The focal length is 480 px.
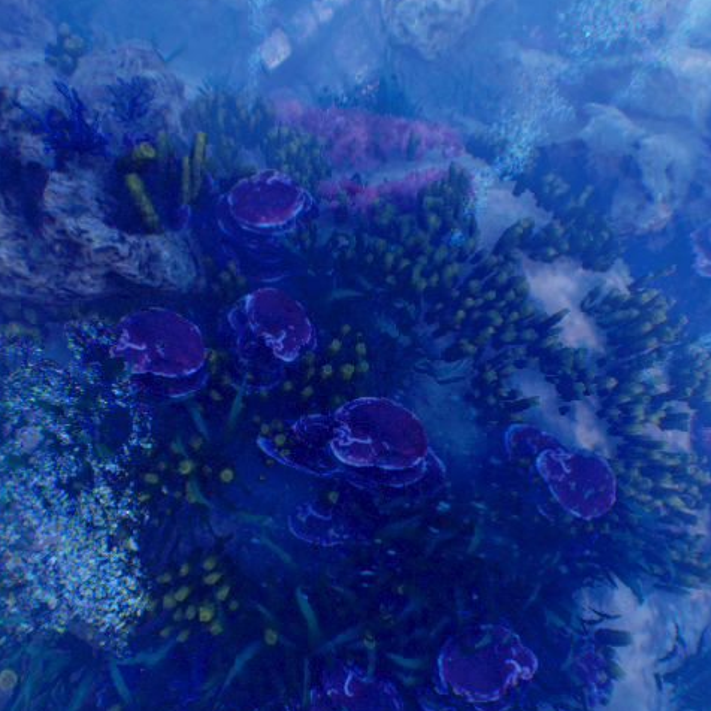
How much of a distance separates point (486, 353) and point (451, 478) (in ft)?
6.65

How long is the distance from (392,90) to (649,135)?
5.68 meters

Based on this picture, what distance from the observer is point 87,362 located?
4928 mm

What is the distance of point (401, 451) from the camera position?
4874mm

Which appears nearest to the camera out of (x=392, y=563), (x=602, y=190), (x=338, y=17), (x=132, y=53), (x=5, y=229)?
(x=5, y=229)

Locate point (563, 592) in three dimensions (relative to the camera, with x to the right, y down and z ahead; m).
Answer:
(2.49, 2.87, 5.64)

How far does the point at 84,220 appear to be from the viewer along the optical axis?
430cm

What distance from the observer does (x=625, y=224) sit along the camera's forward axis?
30.6 ft

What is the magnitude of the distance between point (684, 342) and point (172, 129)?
8735 millimetres

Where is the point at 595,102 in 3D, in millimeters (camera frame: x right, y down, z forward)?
(5410, -5673, 11733)

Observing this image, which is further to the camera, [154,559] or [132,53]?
[132,53]

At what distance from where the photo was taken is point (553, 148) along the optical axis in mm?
9701

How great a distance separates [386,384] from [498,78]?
9.67 m

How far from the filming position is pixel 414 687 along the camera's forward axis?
187 inches

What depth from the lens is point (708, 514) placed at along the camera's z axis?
8.13 metres

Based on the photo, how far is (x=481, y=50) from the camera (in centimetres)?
1275

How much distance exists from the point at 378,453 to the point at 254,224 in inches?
125

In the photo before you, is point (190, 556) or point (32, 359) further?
point (32, 359)

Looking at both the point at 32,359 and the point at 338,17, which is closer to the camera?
the point at 32,359

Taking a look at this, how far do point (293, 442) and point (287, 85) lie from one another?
10.4 meters

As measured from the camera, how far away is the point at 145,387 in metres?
4.76

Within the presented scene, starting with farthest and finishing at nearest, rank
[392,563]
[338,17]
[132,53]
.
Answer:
[338,17], [132,53], [392,563]

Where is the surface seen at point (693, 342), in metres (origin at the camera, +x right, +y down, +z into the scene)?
(5.66, -0.16, 8.39)
